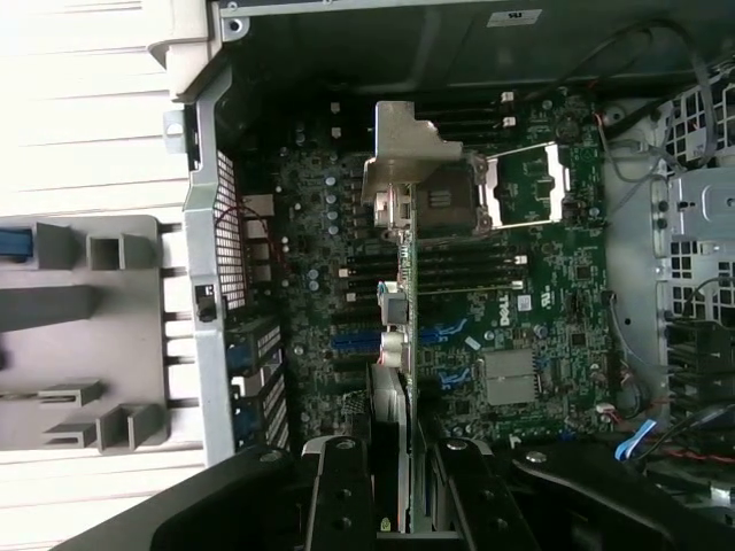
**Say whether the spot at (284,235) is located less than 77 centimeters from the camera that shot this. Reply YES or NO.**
YES

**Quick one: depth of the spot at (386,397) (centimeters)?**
about 14.6 centimeters

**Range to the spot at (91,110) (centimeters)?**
about 40.0 centimeters

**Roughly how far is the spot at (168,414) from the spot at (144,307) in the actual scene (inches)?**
about 3.9 inches

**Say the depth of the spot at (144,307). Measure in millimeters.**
about 402 millimeters

